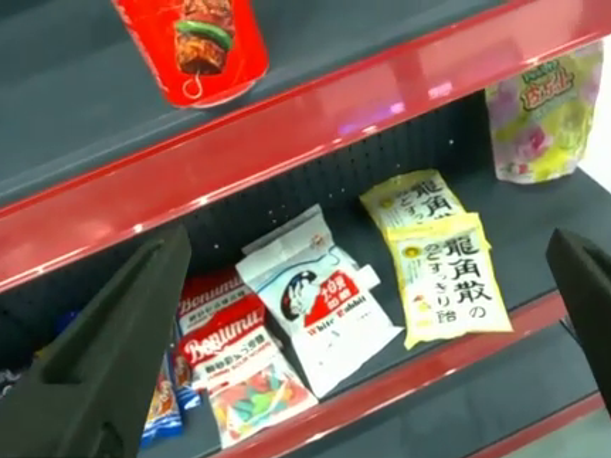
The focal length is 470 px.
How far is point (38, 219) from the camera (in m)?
0.25
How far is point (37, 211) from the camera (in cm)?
24.8
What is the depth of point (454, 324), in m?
0.59
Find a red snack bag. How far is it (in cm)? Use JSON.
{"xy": [197, 36], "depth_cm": 23.1}
